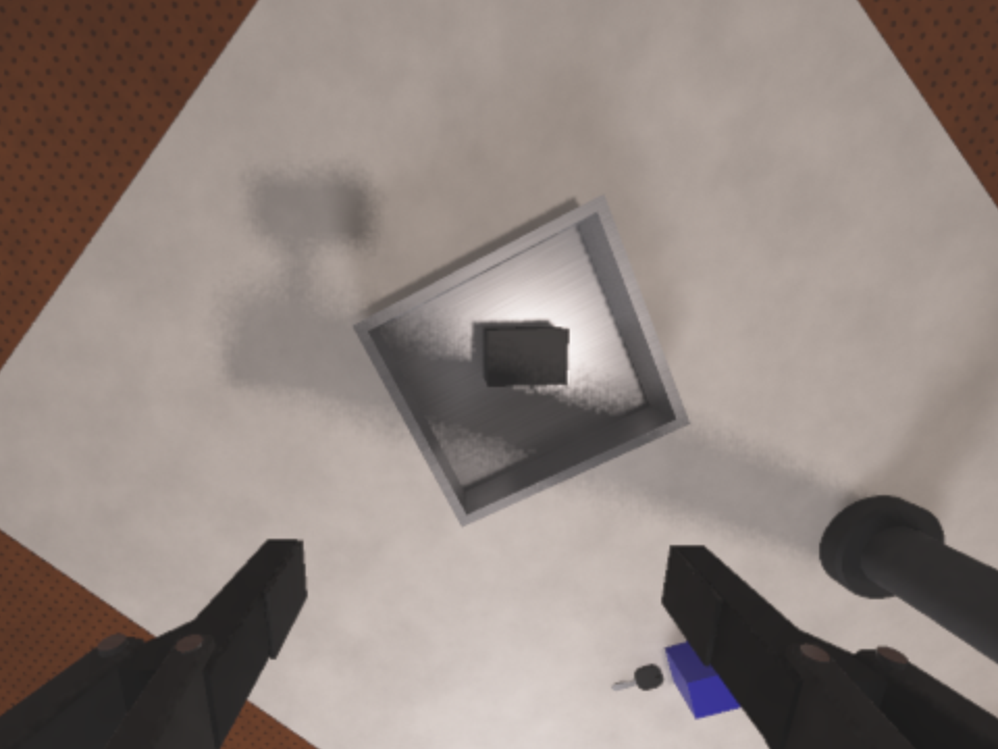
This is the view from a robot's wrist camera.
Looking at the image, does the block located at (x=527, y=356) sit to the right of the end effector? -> Yes.
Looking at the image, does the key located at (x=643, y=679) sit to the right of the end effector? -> Yes.
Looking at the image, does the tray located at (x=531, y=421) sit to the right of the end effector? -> Yes.
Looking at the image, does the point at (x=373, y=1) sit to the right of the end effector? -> No.
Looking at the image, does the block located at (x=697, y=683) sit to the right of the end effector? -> Yes.
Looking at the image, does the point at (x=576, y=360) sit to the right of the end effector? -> Yes.
